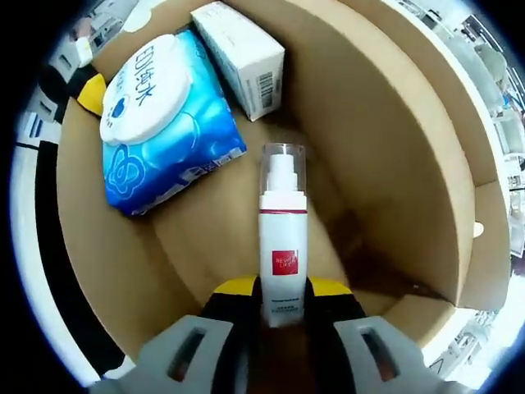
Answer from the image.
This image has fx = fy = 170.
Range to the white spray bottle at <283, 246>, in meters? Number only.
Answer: 0.097
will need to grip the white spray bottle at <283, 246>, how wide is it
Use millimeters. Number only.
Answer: 29
